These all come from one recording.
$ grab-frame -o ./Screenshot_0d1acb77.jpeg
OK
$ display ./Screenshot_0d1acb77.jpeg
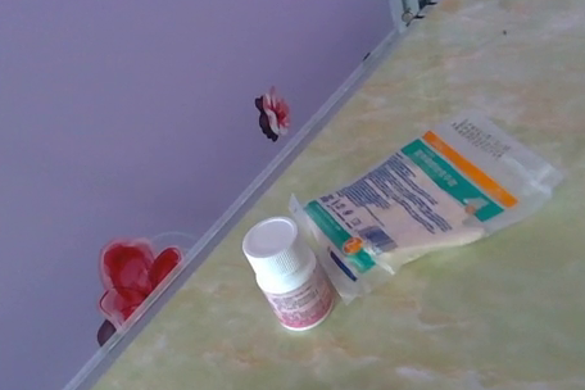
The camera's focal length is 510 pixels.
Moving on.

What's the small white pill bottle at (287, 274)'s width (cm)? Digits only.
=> 2.7
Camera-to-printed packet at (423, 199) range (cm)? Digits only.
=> 26.9
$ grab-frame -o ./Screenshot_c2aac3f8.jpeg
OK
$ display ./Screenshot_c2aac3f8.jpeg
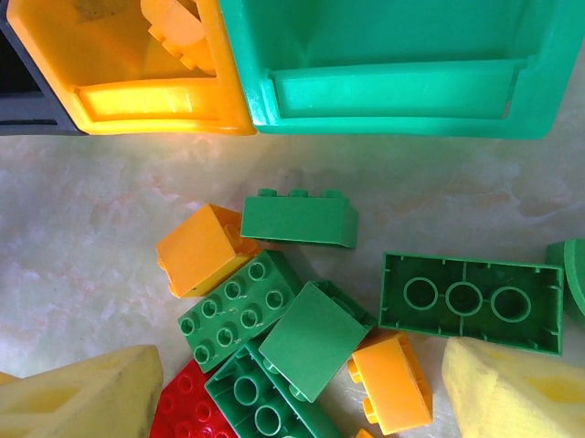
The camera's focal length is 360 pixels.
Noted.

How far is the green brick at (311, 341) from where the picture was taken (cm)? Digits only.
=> 14.6
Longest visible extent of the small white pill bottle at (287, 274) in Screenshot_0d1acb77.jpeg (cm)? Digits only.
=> 5.4
